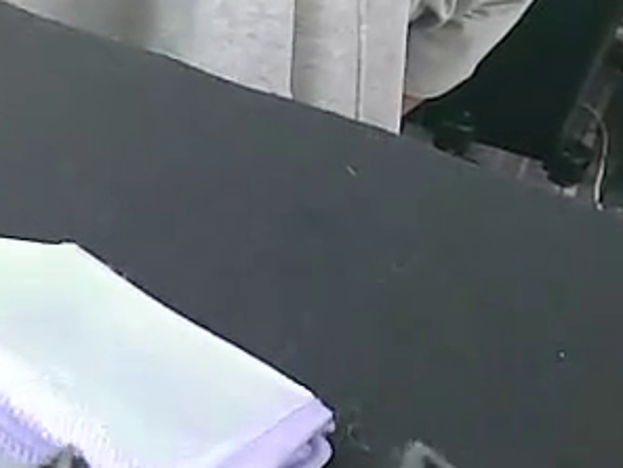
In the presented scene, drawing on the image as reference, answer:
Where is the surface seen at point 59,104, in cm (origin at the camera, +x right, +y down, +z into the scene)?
(-11.4, -5.9, 42.7)

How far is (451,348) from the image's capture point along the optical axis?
368 mm

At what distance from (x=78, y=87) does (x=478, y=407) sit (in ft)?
0.752

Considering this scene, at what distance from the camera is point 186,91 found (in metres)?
0.450

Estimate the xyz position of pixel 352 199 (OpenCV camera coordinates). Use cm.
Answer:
(1.7, -1.5, 41.7)

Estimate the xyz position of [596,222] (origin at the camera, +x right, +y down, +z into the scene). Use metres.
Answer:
(0.121, -0.004, 0.437)

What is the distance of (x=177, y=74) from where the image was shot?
0.458 meters

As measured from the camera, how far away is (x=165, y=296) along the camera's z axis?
359 millimetres

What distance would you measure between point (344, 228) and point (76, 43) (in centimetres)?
16.7

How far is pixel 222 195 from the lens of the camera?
40.4 cm

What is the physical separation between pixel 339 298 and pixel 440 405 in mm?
57

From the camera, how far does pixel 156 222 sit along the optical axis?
1.265 ft

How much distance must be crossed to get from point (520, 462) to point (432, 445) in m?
0.030

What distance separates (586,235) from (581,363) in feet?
0.241

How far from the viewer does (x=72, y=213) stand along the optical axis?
1.245 feet

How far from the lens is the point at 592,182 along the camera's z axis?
1.692 m

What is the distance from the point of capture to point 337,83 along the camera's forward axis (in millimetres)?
714
